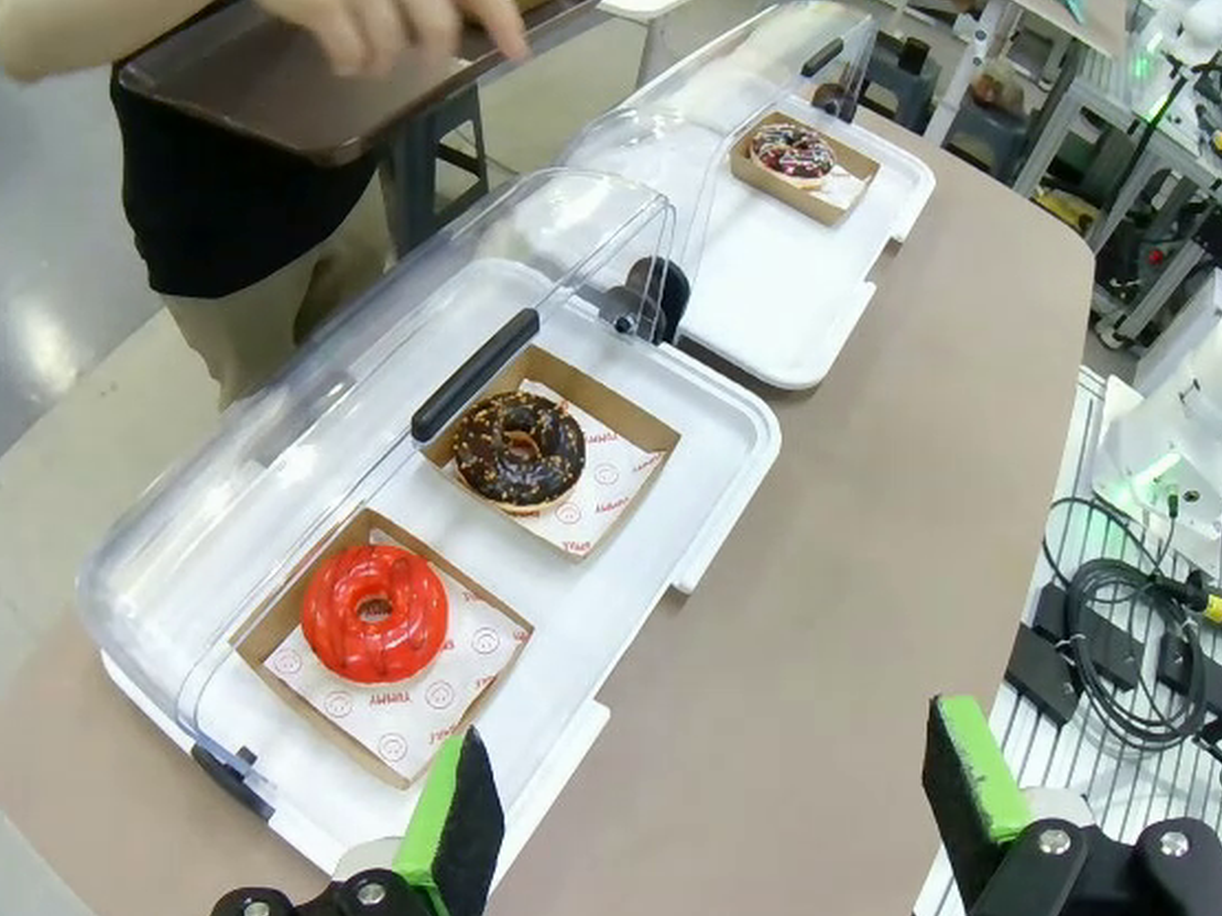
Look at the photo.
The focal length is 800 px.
From the image, the width of the chocolate donut located at <518, 445> is estimated at 9.1 centimeters.
